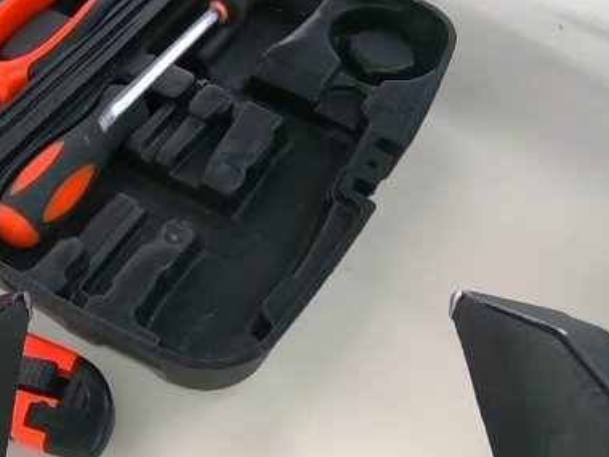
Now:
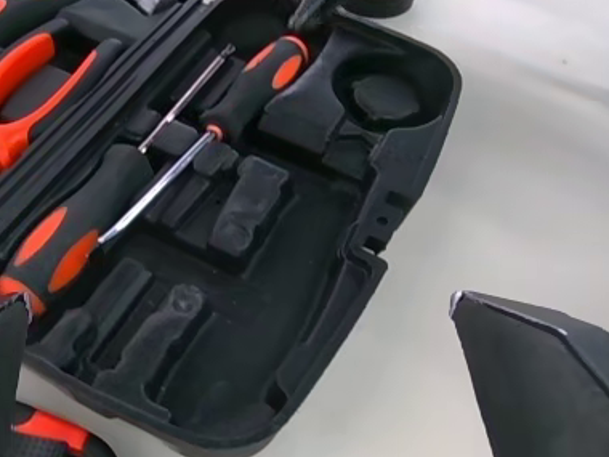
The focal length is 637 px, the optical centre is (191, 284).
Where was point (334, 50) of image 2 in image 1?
[332, 3]
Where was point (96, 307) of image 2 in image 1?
[90, 238]
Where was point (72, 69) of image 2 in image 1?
[72, 13]
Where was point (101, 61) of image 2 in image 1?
[101, 6]
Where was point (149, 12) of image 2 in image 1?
out of view
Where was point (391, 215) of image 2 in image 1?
[381, 160]
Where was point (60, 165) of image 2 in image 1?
[57, 102]
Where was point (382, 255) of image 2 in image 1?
[371, 198]
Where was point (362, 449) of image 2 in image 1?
[344, 383]
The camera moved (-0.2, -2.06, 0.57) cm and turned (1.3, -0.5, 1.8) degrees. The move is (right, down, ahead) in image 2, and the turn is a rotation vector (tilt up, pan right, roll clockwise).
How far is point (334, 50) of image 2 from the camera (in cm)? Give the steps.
Same point in image 1: (332, 3)
Lens distortion: small
Corrected for the turn = (332, 3) rotated by (-1.3, 0.5, -1.8) degrees = (328, 15)
Shift in y = 15 - 50 = -35 px
Pixels from centre = 15 - 284 = -269 px
Depth = (focal length * move down - pixels from centre * move ahead) / shift = (637 * (-2.06) - (-269) * 0.57) / (-35) = (-1312.22 - (-153.33)) / (-35) = -1158.89 / (-35) = 33.1 cm
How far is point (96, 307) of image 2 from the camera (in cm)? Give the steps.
Same point in image 1: (90, 238)
Lens distortion: small
Corrected for the turn = (90, 238) rotated by (-1.3, 0.5, -1.8) degrees = (95, 256)
Shift in y = 256 - 307 = -51 px
Pixels from centre = 256 - 284 = -28 px
Depth = (focal length * move down - pixels from centre * move ahead) / shift = (637 * (-2.06) - (-28) * 0.57) / (-51) = (-1312.22 - (-15.96)) / (-51) = -1296.26 / (-51) = 25.4 cm
